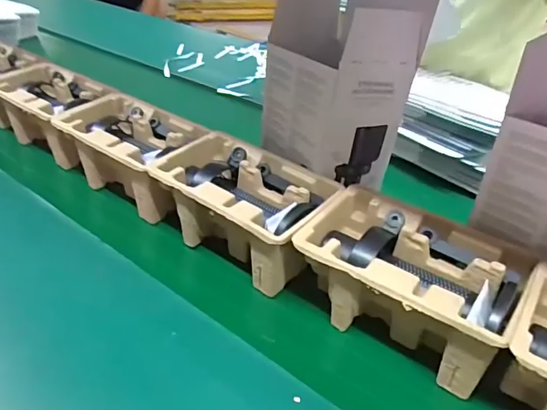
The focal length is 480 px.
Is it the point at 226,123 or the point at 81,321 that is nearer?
the point at 81,321

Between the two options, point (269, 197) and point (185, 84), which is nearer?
point (269, 197)

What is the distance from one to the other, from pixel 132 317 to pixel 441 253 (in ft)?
1.184

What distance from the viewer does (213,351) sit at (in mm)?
522

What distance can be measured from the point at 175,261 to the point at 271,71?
0.304 m

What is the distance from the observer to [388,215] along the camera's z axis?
1.890ft

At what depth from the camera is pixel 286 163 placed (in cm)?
66.5

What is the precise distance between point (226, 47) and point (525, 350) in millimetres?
1144

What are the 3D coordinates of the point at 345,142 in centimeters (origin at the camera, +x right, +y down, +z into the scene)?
(9.3, -8.1, 63.6)

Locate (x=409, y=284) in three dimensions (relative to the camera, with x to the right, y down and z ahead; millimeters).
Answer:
(132, 77, 477)

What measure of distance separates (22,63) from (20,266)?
49.6 centimetres

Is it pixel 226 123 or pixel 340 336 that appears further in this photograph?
pixel 226 123

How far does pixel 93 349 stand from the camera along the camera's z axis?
525mm

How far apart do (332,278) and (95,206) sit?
453 millimetres

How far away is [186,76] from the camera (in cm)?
118.2

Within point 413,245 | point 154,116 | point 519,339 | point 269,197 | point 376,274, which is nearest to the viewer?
point 519,339

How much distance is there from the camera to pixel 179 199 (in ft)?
2.041

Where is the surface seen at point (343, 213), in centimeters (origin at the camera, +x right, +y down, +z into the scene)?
(8.4, 1.1, 59.2)

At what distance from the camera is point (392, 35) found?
0.585 meters

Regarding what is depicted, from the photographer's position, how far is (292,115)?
66.8 centimetres

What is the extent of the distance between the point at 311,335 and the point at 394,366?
3.79 inches

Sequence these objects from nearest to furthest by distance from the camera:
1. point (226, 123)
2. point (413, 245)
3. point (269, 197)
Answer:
point (413, 245) < point (269, 197) < point (226, 123)

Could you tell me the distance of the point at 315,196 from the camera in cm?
61.0
